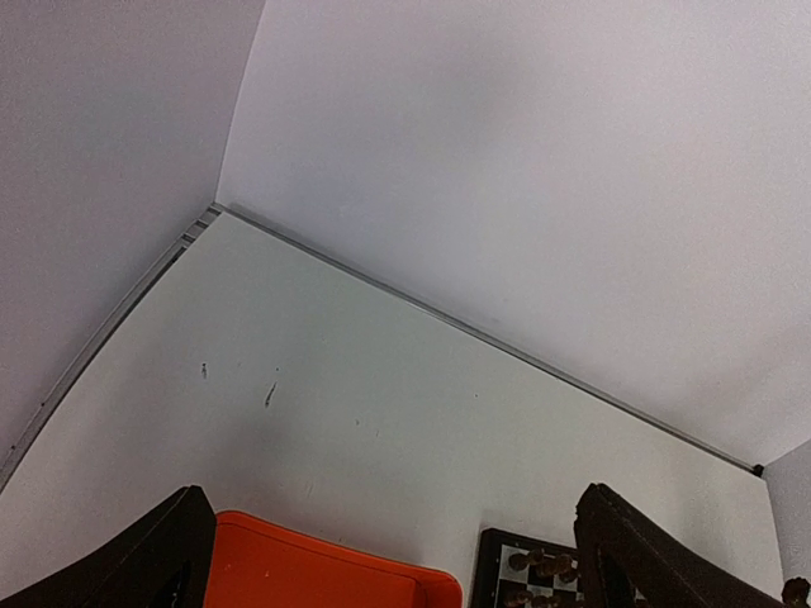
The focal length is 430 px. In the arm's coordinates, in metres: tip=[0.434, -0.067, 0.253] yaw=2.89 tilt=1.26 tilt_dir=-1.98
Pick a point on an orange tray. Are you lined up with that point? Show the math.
Orange tray: pixel (331, 566)
Where the gripper would land if lowered straight down: (246, 587)
Offset right in the image ≈ 0.062 m
Offset up in the image ≈ 0.026 m
Image right, in the arm's axes = (cos(yaw), sin(yaw)) = (cos(2.89), sin(2.89)) = (-0.969, 0.249)
Image up, in the arm's axes = (-sin(yaw), cos(yaw)) = (-0.249, -0.969)
Move = offset right * image right + offset up * image up = 0.062 * (-0.969, 0.249) + 0.026 * (-0.249, -0.969) = (-0.067, -0.010) m
New position = tip + move = (0.434, -0.067) + (-0.067, -0.010) = (0.367, -0.077) m
Distance to move = sqrt((-0.067)^2 + (-0.010)^2) = 0.068 m
Lined up (within 0.02 m)? 0.068 >= 0.02, so no
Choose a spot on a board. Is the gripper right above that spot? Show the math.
Board: pixel (497, 578)
Where the gripper would land if lowered straight down: (246, 587)
Offset right in the image ≈ 0.206 m
Offset up in the image ≈ 0.021 m
Image right, in the arm's axes = (cos(yaw), sin(yaw)) = (cos(2.89), sin(2.89)) = (-0.969, 0.249)
Image up, in the arm's axes = (-sin(yaw), cos(yaw)) = (-0.249, -0.969)
Move = offset right * image right + offset up * image up = 0.206 * (-0.969, 0.249) + 0.021 * (-0.249, -0.969) = (-0.205, 0.031) m
New position = tip + move = (0.434, -0.067) + (-0.205, 0.031) = (0.229, -0.036) m
Distance to move = sqrt((-0.205)^2 + 0.031^2) = 0.207 m
Lined up (within 0.02 m)? 0.207 >= 0.02, so no
